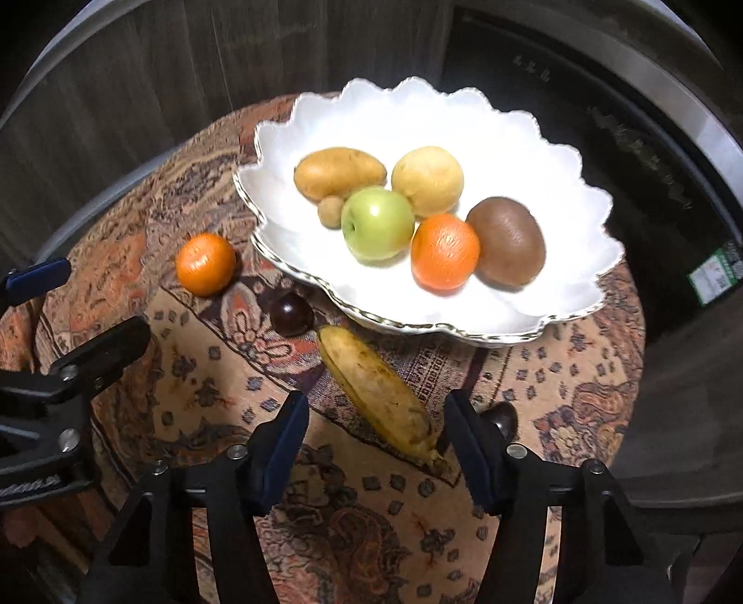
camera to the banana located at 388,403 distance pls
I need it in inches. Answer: 5.6 in
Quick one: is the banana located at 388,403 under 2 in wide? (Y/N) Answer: Y
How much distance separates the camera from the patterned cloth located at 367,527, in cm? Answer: 13.3 cm
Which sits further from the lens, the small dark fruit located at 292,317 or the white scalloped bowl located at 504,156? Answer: The white scalloped bowl
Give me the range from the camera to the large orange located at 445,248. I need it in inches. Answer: 6.2 in
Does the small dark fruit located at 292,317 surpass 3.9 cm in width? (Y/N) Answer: N
